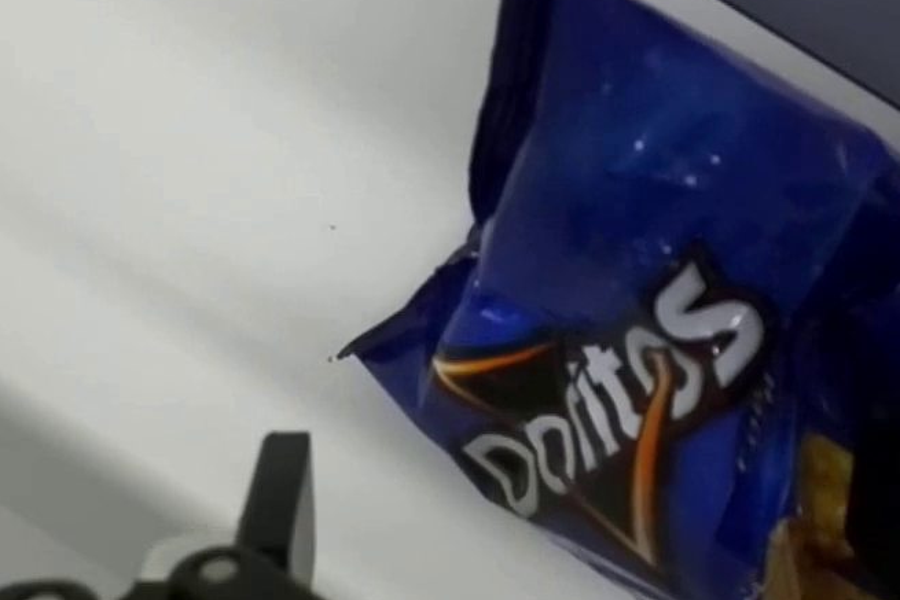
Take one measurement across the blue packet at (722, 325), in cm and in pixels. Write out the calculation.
Actual span ≈ 8.7 cm
Endpoints: (571, 549), (858, 125)
Apparent span = √((858 − 571)² + (549 − 125)²) = 512 px
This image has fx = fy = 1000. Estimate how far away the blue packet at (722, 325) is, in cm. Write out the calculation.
Depth = focal length × actual span / apparent span = 1000 × 8.7 / 512 = 17.0 cm
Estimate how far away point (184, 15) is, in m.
0.213
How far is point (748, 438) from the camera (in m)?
0.159
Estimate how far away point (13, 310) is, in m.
0.316
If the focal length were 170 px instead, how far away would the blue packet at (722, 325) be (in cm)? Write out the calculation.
Depth = focal length × actual span / apparent span = 170 × 8.7 / 512 = 2.9 cm
